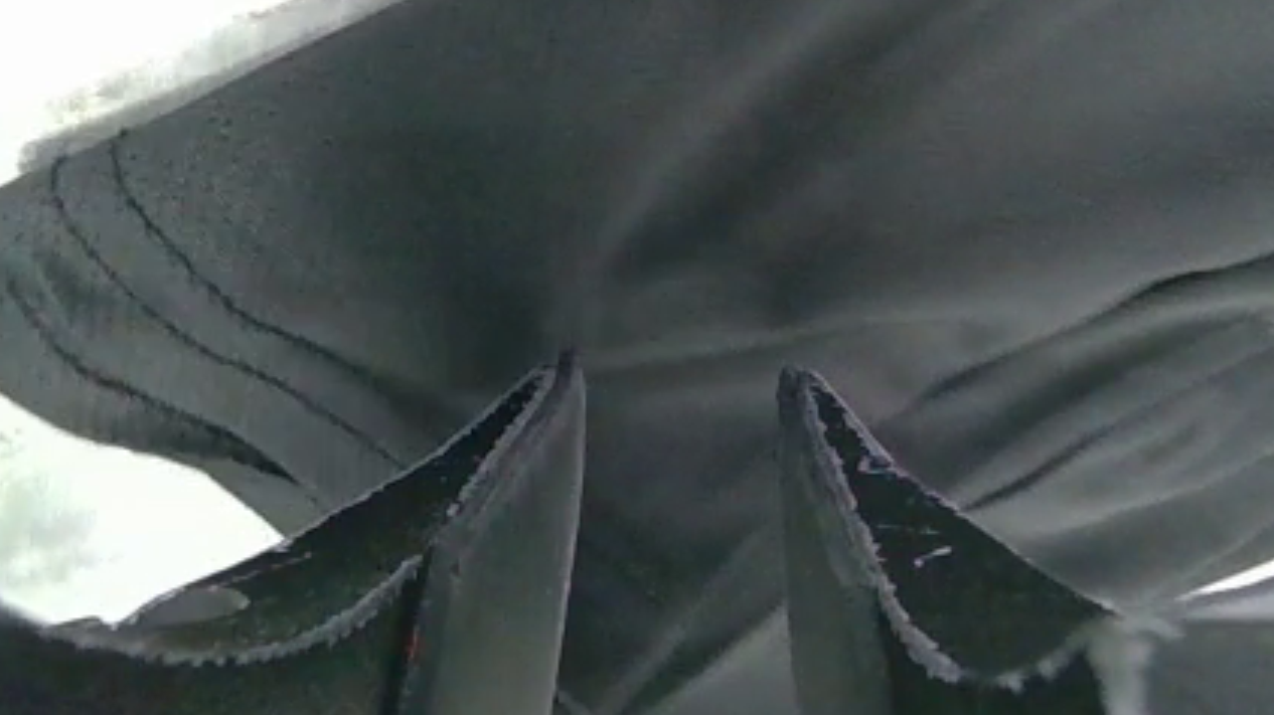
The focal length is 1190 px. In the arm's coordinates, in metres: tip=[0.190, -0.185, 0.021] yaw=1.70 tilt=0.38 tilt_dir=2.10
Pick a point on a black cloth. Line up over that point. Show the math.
Black cloth: at (1172, 92)
Where the gripper would land: (662, 359)
Offset right in the image: about 0.069 m
Offset up in the image: about 0.027 m
Image right, in the arm's axes = (cos(yaw), sin(yaw)) = (cos(1.70), sin(1.70)) = (-0.129, 0.992)
Image up, in the arm's axes = (-sin(yaw), cos(yaw)) = (-0.992, -0.129)
Move = offset right * image right + offset up * image up = 0.069 * (-0.129, 0.992) + 0.027 * (-0.992, -0.129) = (-0.036, 0.065) m
Target = tip + move = (0.190, -0.185) + (-0.036, 0.065) = (0.154, -0.120) m
Length of the move = sqrt((-0.036)^2 + 0.065^2) = 0.074 m
Already lined up (within 0.02 m)? 0.074 >= 0.02, so no
